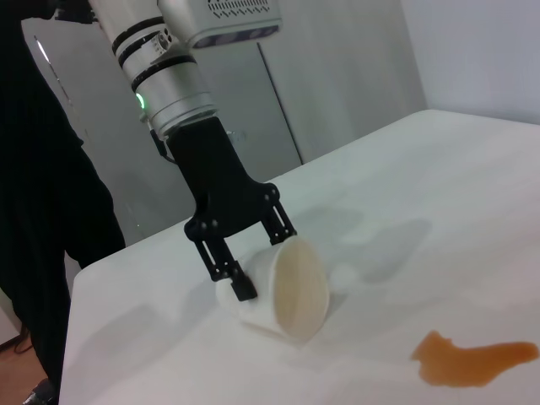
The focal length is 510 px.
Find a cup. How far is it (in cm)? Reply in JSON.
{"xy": [295, 290], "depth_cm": 41.5}
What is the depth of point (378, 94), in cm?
127.4
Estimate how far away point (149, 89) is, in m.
0.367
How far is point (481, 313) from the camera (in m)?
0.365
